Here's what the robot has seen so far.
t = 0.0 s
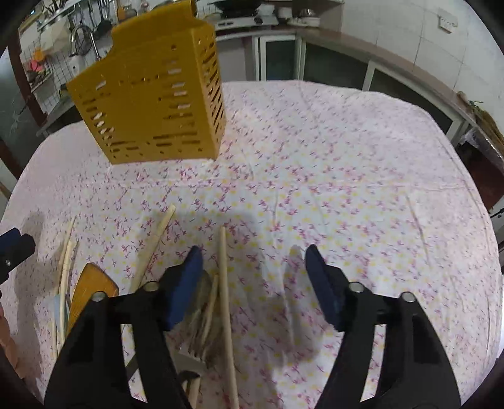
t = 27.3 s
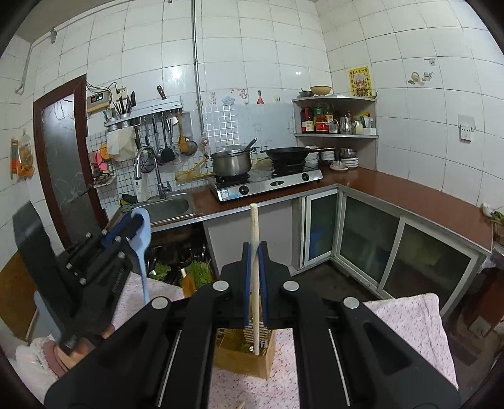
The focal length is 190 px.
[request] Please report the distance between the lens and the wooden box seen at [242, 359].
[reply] 22.0 cm
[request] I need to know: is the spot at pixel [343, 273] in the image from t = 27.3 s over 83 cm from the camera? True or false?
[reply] true
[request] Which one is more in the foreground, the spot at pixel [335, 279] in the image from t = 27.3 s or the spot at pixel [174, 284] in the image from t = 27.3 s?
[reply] the spot at pixel [174, 284] in the image from t = 27.3 s
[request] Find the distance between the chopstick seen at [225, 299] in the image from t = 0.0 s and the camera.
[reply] 11.9 cm
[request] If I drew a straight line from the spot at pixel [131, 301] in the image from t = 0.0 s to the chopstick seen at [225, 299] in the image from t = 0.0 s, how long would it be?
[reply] 6.9 cm
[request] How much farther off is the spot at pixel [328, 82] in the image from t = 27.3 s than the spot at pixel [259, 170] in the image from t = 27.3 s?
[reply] 24.2 cm
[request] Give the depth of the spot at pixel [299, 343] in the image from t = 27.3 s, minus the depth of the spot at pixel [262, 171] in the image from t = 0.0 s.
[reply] -12.7 cm
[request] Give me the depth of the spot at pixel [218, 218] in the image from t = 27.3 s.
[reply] 102.5 cm
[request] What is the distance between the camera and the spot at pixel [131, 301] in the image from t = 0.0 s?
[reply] 6.3 cm
